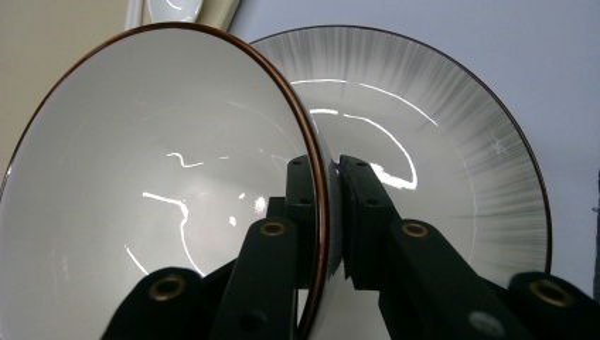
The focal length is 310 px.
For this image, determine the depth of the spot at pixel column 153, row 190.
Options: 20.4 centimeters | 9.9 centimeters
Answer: 20.4 centimeters
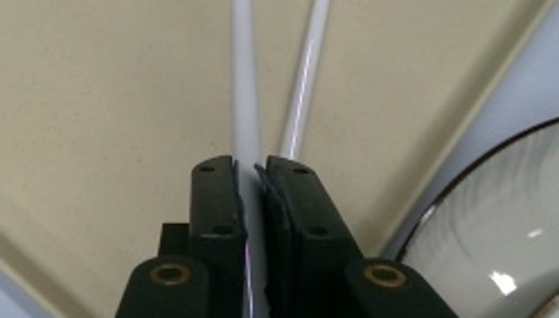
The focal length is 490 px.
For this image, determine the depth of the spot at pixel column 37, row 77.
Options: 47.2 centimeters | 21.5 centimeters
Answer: 21.5 centimeters
